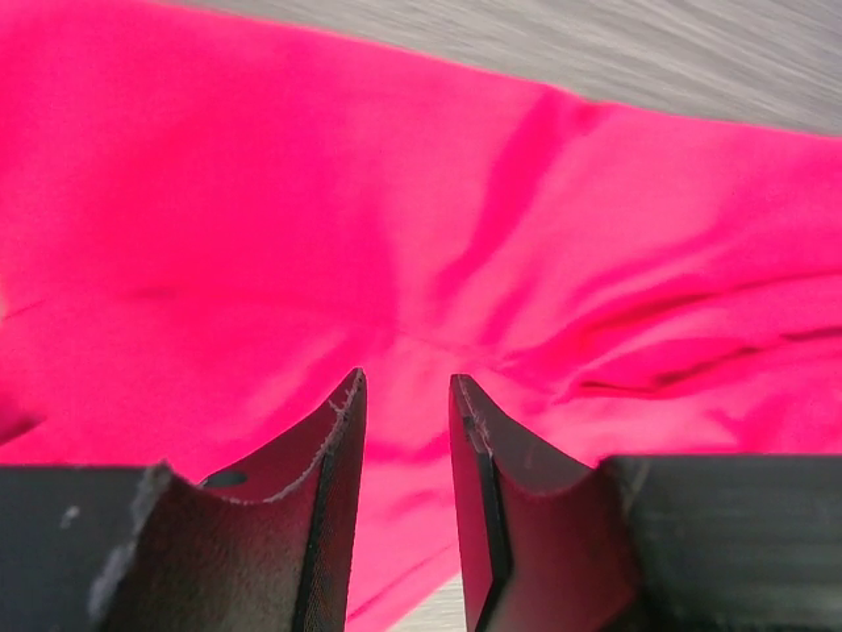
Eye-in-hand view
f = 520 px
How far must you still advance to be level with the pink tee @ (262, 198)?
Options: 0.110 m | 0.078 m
0.078 m
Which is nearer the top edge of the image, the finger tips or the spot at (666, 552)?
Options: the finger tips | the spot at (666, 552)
the finger tips
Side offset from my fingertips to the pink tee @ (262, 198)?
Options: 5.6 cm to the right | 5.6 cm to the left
5.6 cm to the left
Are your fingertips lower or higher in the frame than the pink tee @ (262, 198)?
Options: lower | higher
lower
